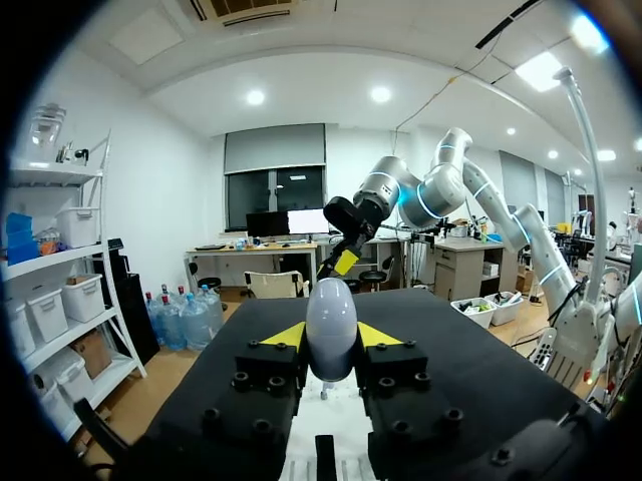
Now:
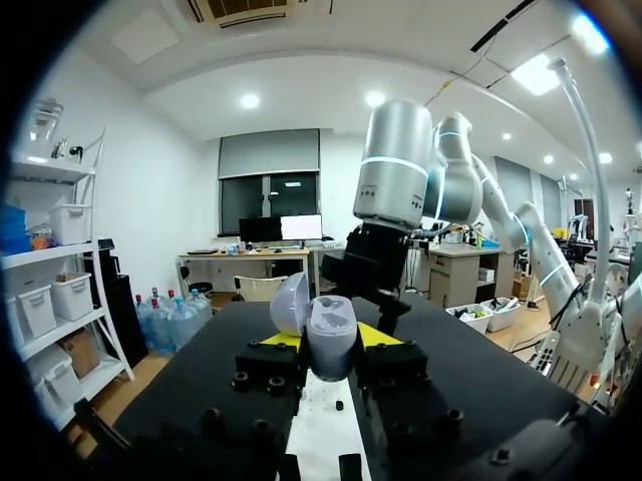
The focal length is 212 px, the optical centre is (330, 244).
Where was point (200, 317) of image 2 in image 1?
[210, 312]
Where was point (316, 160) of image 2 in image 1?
[322, 154]
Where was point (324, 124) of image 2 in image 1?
[329, 119]
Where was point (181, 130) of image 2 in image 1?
[185, 128]
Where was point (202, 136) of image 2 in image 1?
[206, 133]
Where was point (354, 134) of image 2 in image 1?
[359, 128]
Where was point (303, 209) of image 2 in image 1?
[309, 203]
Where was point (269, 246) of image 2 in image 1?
[276, 240]
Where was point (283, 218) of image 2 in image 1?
[290, 213]
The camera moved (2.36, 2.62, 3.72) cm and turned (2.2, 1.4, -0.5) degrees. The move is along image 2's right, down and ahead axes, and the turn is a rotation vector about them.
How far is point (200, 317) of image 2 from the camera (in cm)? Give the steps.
Same point in image 1: (210, 312)
Lens distortion: too large to triangulate
Estimated depth: about 144.4 cm
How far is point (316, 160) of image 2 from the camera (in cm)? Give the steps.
Same point in image 1: (322, 154)
Lens distortion: too large to triangulate
Estimated depth: about 293.6 cm
